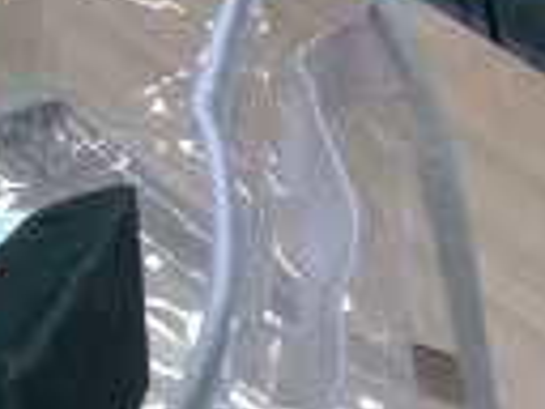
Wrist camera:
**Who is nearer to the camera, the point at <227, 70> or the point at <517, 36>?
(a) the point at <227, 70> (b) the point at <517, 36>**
a

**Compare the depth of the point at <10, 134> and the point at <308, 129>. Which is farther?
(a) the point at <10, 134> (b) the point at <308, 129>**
a

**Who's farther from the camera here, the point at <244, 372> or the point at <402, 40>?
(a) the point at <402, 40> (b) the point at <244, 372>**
b

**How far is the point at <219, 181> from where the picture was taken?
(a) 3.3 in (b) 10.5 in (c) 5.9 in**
c

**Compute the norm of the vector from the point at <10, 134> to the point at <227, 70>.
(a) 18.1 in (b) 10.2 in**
b

